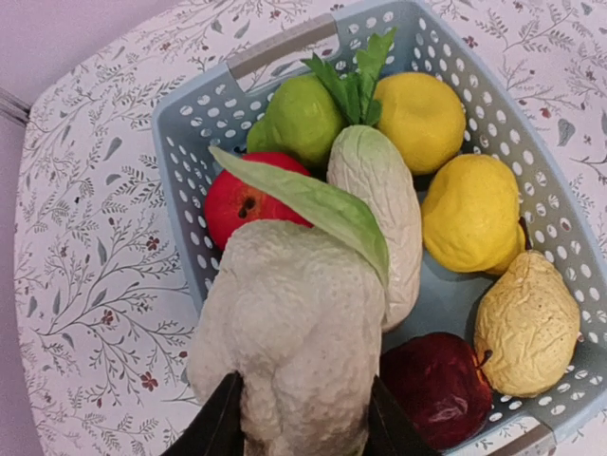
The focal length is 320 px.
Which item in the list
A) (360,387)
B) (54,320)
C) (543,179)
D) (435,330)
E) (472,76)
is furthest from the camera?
(54,320)

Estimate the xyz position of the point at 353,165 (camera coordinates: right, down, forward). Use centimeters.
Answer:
(2.8, -3.0, 16.5)

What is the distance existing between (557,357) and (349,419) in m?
0.139

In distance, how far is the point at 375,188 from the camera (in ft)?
0.532

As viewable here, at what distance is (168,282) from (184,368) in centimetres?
7.5

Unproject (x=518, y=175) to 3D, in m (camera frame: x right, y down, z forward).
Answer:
(0.135, -0.030, 0.168)

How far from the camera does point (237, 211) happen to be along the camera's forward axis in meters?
0.186

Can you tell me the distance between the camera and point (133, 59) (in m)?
0.350

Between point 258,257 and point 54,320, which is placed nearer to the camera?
point 258,257

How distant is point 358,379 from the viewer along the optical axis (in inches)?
3.13

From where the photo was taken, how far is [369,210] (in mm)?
108

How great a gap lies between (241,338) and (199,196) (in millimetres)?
150

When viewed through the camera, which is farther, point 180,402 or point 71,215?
point 71,215

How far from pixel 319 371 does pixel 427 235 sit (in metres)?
0.132

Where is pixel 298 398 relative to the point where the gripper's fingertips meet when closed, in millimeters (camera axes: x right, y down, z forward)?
(-1, -8, -20)

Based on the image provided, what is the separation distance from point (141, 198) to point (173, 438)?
0.746ft

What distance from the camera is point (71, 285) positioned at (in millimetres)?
289

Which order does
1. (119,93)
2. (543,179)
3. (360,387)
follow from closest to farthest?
(360,387), (543,179), (119,93)

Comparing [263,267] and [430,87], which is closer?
[263,267]

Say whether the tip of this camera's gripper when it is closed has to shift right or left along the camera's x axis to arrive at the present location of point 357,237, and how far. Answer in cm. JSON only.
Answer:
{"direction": "right", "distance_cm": 1.7}

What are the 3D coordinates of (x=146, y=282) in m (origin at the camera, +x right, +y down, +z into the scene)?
(-0.139, 0.053, 0.268)

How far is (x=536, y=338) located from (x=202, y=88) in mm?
255

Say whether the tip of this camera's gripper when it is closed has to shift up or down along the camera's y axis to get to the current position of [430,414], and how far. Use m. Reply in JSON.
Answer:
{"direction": "down", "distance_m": 0.047}

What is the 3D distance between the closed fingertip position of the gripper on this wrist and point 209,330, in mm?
35

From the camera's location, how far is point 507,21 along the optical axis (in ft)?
0.823

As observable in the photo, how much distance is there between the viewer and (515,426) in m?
0.130

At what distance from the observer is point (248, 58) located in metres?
0.195
